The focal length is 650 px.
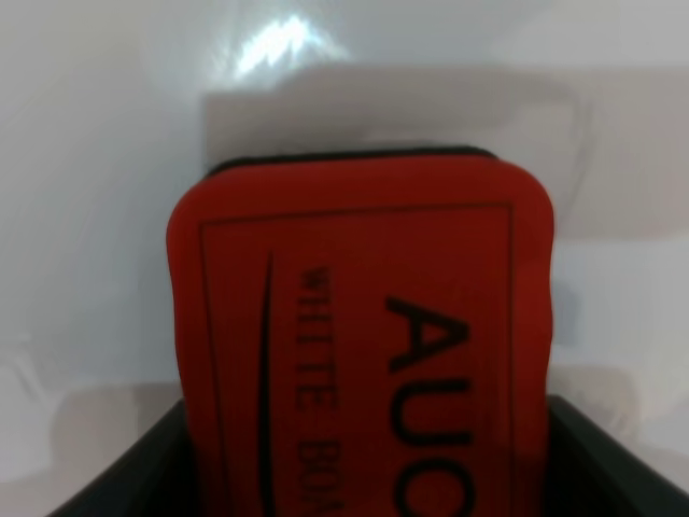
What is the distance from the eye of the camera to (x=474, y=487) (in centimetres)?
8.6

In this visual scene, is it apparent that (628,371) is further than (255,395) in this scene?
Yes

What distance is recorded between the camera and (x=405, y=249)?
80mm

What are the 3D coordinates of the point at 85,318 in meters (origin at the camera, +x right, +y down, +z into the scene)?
(-0.039, 0.010, 0.099)

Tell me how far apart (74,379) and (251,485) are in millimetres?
35

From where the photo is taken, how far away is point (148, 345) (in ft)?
0.332

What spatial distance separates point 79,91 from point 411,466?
67mm

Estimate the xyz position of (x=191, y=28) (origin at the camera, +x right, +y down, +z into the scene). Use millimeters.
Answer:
(-21, -31, 89)

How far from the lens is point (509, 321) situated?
82 millimetres

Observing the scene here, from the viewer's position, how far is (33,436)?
0.103 m

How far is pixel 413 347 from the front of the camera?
8.2cm

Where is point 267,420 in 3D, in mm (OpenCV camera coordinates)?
(-10, 21, 84)

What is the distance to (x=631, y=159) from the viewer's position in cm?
9.7

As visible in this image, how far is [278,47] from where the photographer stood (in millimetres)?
90

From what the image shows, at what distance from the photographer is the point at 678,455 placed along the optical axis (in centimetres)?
11.1

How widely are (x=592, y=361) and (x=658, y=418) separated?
0.053ft

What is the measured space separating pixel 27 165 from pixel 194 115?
2.4 cm

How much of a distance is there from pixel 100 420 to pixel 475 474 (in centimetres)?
5.8

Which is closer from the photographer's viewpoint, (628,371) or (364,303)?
(364,303)

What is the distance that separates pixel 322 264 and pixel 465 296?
0.060 feet

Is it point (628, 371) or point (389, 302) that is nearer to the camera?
point (389, 302)
